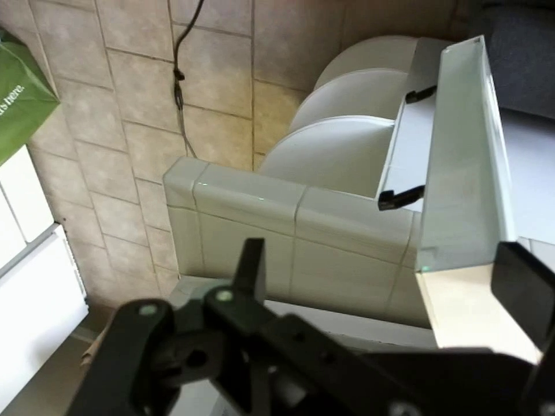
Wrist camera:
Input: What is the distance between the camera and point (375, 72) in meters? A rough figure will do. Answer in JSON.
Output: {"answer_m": 1.0}
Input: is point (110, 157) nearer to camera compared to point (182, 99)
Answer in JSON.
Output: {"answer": false}
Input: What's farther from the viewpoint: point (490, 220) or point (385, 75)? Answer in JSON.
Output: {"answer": "point (385, 75)"}
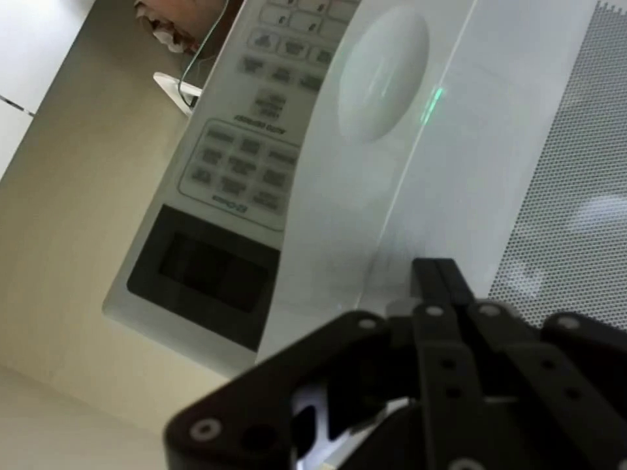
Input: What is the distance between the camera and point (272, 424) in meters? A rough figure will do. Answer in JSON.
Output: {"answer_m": 0.1}
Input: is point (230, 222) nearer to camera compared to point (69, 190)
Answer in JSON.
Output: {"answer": true}
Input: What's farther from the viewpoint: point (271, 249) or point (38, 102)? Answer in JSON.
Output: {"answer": "point (38, 102)"}
